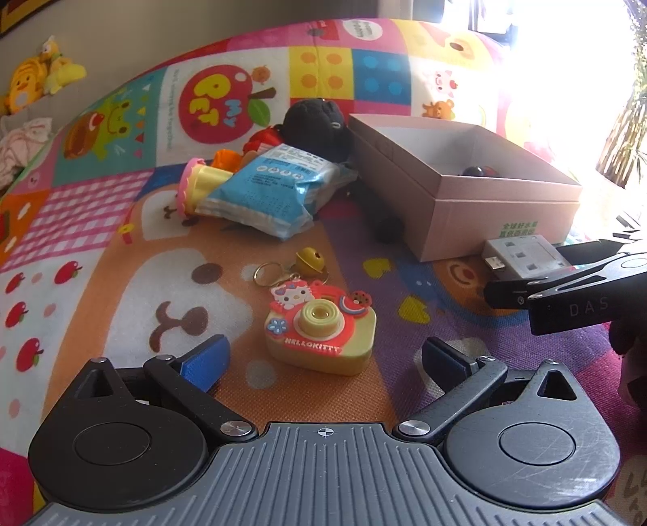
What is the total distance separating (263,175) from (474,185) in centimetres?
15.3

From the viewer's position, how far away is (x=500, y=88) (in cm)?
44.2

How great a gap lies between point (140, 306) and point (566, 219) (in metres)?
0.367

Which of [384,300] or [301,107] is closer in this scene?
[384,300]

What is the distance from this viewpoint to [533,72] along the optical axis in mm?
448

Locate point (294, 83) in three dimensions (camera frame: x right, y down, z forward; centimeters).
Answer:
(-4.3, -27.1, 38.5)

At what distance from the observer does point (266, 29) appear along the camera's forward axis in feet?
1.291

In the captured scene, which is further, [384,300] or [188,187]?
[188,187]

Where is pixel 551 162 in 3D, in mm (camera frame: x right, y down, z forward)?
(514, -236, 508)

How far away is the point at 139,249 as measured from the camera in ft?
0.714

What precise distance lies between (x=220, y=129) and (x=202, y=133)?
26mm

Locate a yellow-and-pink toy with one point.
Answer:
(198, 184)

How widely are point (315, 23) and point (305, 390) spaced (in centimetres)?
55.4

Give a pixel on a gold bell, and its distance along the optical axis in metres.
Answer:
[309, 261], 0.188 metres

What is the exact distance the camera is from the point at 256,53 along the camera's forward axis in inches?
14.49

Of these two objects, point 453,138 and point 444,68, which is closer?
point 453,138

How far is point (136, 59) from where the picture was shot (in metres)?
0.822

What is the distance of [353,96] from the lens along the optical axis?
407 millimetres

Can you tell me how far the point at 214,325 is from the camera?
0.164m
